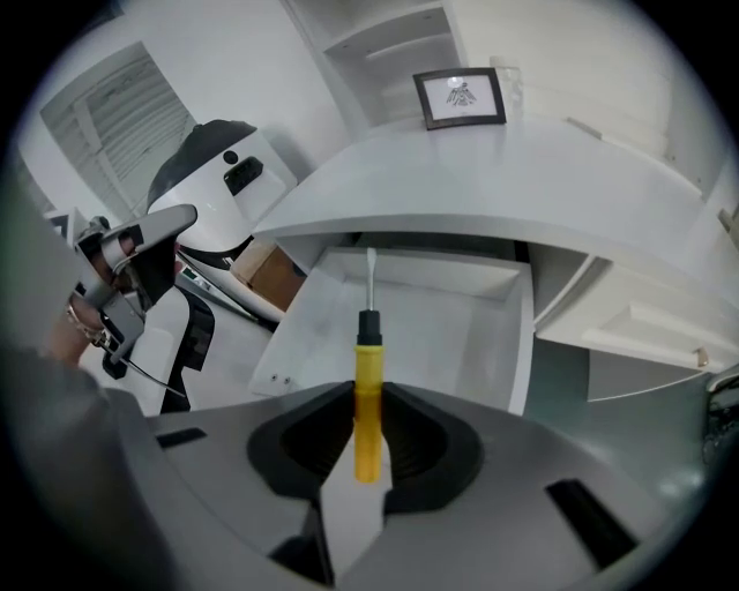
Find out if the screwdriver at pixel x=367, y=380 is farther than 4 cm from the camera Yes.
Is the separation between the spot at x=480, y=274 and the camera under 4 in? No.
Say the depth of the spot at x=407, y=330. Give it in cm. 27.3
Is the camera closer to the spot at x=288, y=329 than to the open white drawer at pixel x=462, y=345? No.
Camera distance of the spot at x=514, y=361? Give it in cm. 14.7
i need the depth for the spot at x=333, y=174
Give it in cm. 22.5
